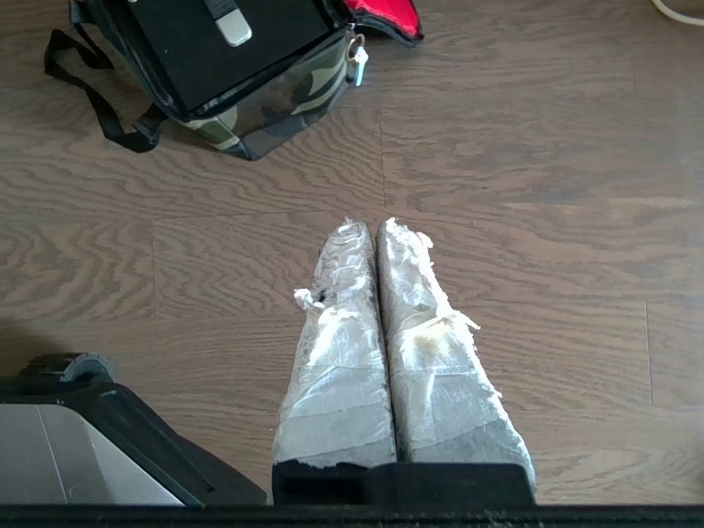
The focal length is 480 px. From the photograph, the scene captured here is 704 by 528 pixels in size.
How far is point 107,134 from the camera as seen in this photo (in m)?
0.59

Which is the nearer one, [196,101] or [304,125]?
[196,101]

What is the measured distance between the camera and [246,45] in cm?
46.8

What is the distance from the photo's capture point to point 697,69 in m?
0.61

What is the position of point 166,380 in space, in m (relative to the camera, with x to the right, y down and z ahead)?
(-0.238, 0.149, 0.593)

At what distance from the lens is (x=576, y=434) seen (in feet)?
1.93

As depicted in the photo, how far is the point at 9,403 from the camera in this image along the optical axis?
0.34 metres

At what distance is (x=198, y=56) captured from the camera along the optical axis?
46.7 centimetres

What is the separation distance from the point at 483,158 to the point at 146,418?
480 mm

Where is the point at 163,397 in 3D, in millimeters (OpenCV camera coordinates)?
(-241, 171, 592)

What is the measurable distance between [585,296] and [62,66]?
2.421 ft

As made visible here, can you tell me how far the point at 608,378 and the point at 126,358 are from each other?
60.3 centimetres

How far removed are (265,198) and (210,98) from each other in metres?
0.16

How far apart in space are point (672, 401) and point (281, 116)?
58.4 cm

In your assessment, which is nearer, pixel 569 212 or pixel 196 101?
pixel 196 101

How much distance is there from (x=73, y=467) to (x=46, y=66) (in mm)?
532

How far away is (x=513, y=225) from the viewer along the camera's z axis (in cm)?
60.0

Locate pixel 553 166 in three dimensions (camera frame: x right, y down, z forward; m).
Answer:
(0.251, -0.122, 0.603)

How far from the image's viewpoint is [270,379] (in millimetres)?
592

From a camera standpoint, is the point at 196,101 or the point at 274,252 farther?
the point at 274,252

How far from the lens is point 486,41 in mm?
613
